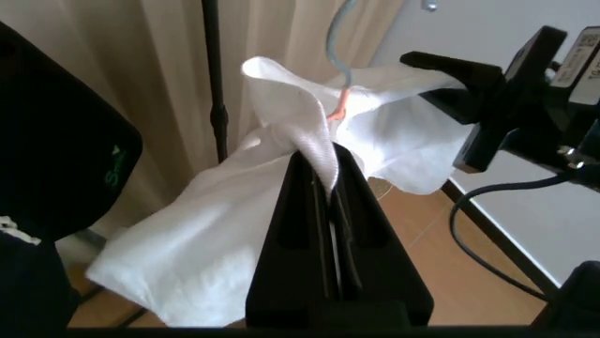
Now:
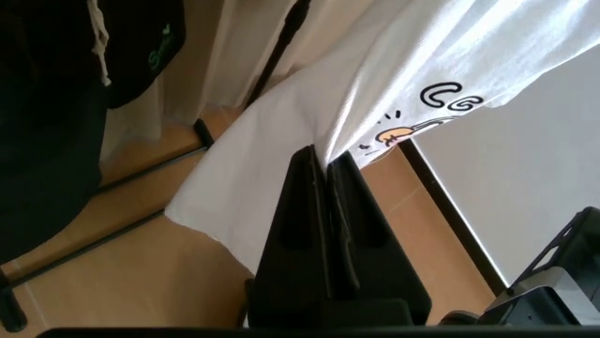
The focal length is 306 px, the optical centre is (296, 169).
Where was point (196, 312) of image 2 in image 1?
out of view
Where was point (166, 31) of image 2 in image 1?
[115, 151]
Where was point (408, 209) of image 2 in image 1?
[438, 232]
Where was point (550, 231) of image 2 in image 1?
out of view
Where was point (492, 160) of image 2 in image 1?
[519, 167]
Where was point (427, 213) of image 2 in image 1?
[461, 232]
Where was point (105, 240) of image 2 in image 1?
[133, 318]
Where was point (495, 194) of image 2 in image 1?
[532, 204]
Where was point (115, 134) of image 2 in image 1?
[127, 220]
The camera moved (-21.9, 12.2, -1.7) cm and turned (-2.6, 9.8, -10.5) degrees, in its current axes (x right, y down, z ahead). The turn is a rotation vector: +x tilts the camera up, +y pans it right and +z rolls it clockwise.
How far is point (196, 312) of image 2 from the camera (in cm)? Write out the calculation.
Match in image 1: out of view, so can't triangulate
Estimated depth ≈ 104.1 cm
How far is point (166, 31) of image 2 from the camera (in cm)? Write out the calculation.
Match in image 1: (115, 151)
Lens distortion: small
With the camera's turn undone = (115, 151) rotated by (2.6, -9.8, 10.5) degrees = (43, 91)
Shift in x = 43 − 166 = -123 px
Pixels from centre = 43 − 296 = -253 px
Depth = (focal length × move right − pixels from centre × move ahead) ÷ shift = (306 × (-21.9) − (-253) × (-1.7)) ÷ (-123) = (-6701.4 − 430.1) ÷ (-123) = -7131.5 ÷ (-123) = 58.0 cm
